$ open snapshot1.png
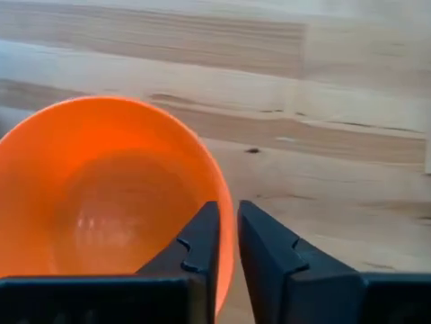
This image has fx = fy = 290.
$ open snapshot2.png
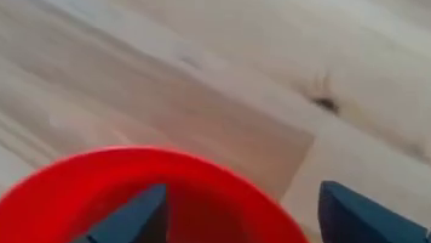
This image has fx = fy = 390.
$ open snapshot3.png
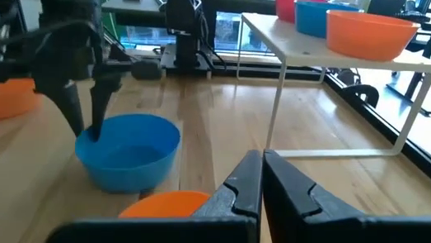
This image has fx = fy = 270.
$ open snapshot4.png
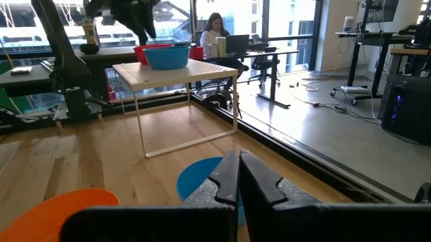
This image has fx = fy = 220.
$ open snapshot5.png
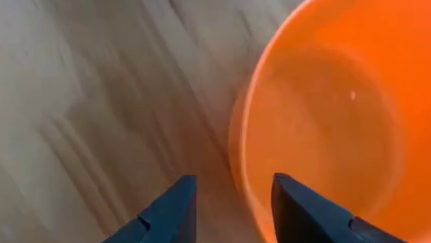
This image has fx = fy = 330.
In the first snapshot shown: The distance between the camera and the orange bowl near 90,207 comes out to 14.7 cm.
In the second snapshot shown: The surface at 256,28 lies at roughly 16.4 cm from the camera.
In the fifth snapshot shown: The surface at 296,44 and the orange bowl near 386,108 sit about 5.6 cm from each other.
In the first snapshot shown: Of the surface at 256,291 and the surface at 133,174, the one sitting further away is the surface at 133,174.
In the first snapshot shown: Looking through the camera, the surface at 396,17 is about 19.1 cm away.
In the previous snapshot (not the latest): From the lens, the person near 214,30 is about 314.8 cm away.
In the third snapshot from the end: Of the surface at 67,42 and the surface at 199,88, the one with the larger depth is the surface at 199,88.
